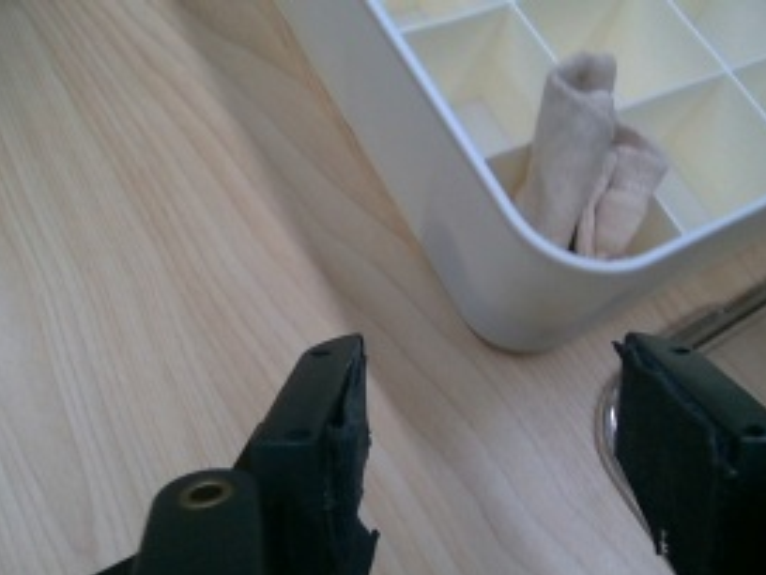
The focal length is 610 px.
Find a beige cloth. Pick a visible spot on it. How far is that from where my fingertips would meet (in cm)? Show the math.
Where the fingertips would meet: pixel (489, 373), depth ≈ 11.2 cm
Beige cloth: pixel (598, 167), depth ≈ 17.4 cm
Forward = object depth - fingertip depth = 17.4 - 11.2 = 6.2 cm
Right of the fingertips ≈ 3.6 cm
Down from the fingertips ≈ -5.5 cm
Total distance = √(forward² + right² + down²) = √(6.2² + 3.6² + (-5.5)²) = 9.0 cm
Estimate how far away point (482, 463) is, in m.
0.205
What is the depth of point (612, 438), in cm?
21.6
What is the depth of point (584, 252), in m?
0.185
